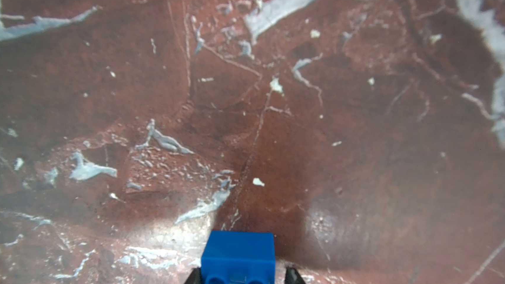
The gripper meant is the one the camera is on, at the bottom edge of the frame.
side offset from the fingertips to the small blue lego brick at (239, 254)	Left by 0.2 cm.
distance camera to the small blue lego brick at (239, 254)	8.6 cm.
